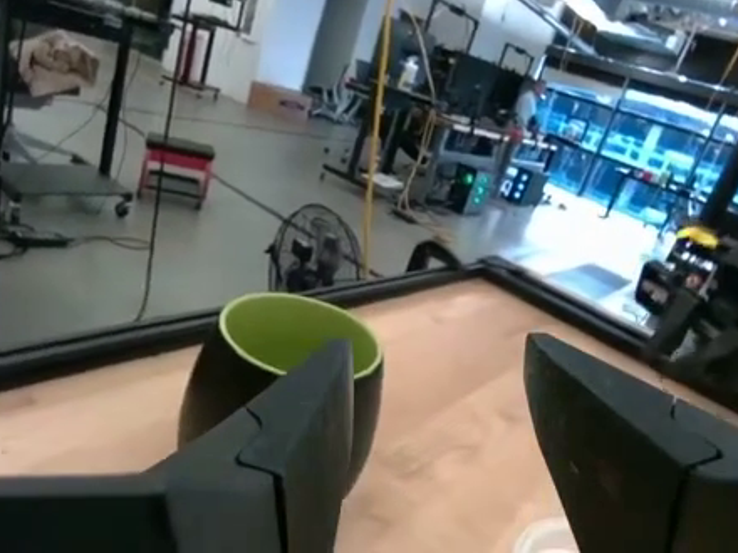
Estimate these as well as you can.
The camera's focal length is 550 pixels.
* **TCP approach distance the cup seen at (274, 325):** 18cm.
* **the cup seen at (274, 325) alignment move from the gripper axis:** 7cm to the left, 9cm down.
